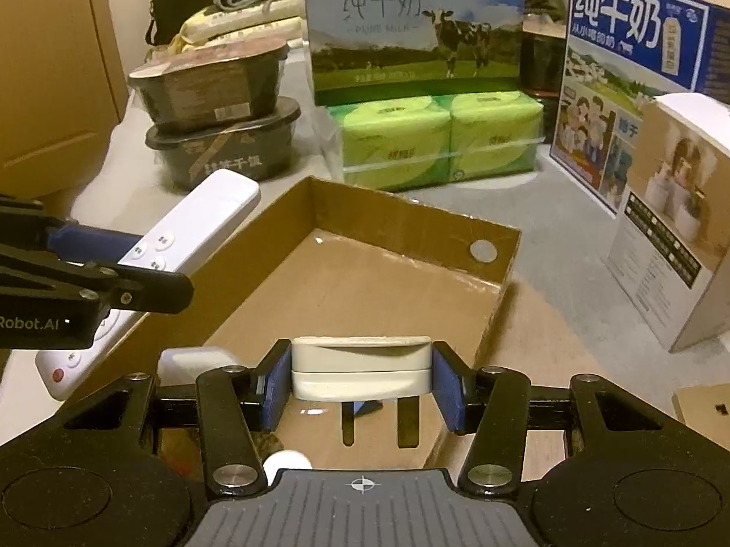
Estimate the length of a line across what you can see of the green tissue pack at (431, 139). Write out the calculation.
Physical size ≈ 10.8 cm
Edges: (426, 96), (437, 184)
Size in the image = √((437 − 426)² + (184 − 96)²) = 89 px
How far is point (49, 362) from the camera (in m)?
0.166
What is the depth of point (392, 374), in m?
0.124
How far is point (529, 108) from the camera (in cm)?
49.3
